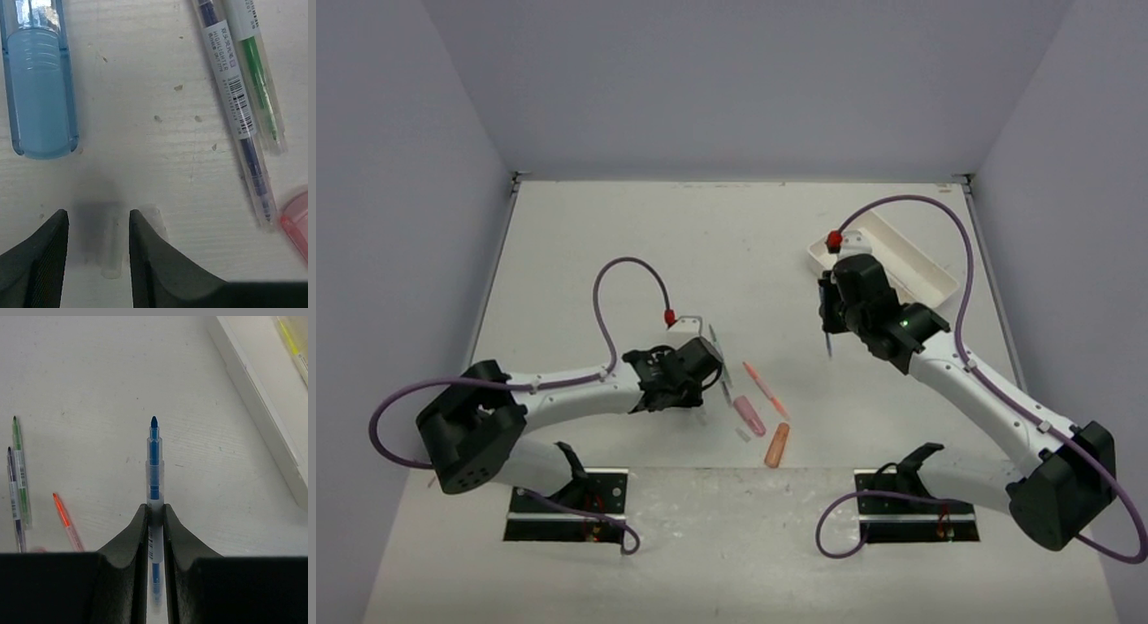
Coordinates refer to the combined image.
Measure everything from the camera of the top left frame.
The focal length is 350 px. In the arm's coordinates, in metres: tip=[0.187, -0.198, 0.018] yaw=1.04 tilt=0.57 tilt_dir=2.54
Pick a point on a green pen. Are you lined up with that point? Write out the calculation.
Green pen: pixel (256, 62)
Spot straight below the gripper: (94, 222)
Error right in the image ≈ 0.066 m
Error up in the image ≈ 0.073 m
Image right, in the arm's axes = (cos(yaw), sin(yaw)) = (cos(1.04), sin(1.04)) = (0.506, 0.862)
Image up, in the arm's axes = (-sin(yaw), cos(yaw)) = (-0.862, 0.506)
Move = error right × image right + error up × image up = 0.066 × (0.506, 0.862) + 0.073 × (-0.862, 0.506) = (-0.030, 0.094) m
New position = tip + move = (0.187, -0.198) + (-0.030, 0.094) = (0.157, -0.104) m
Length of the move = √((-0.030)² + 0.094²) = 0.099 m
Lined up (within 0.02 m)? 0.099 ≥ 0.02, so no
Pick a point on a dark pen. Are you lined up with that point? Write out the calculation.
Dark pen: pixel (233, 89)
Spot straight below the gripper: (94, 222)
Error right in the image ≈ 0.058 m
Error up in the image ≈ 0.061 m
Image right, in the arm's axes = (cos(yaw), sin(yaw)) = (cos(1.04), sin(1.04)) = (0.506, 0.862)
Image up, in the arm's axes = (-sin(yaw), cos(yaw)) = (-0.862, 0.506)
Move = error right × image right + error up × image up = 0.058 × (0.506, 0.862) + 0.061 × (-0.862, 0.506) = (-0.023, 0.081) m
New position = tip + move = (0.187, -0.198) + (-0.023, 0.081) = (0.164, -0.117) m
Length of the move = √((-0.023)² + 0.081²) = 0.084 m
Lined up (within 0.02 m)? 0.084 ≥ 0.02, so no
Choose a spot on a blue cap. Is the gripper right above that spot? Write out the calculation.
Blue cap: pixel (37, 71)
Spot straight below the gripper: (94, 222)
Error right in the image ≈ -0.021 m
Error up in the image ≈ 0.068 m
Image right, in the arm's axes = (cos(yaw), sin(yaw)) = (cos(1.04), sin(1.04)) = (0.506, 0.862)
Image up, in the arm's axes = (-sin(yaw), cos(yaw)) = (-0.862, 0.506)
Move = error right × image right + error up × image up = -0.021 × (0.506, 0.862) + 0.068 × (-0.862, 0.506) = (-0.069, 0.016) m
New position = tip + move = (0.187, -0.198) + (-0.069, 0.016) = (0.118, -0.182) m
Length of the move = √((-0.069)² + 0.016²) = 0.071 m
Lined up (within 0.02 m)? 0.071 ≥ 0.02, so no
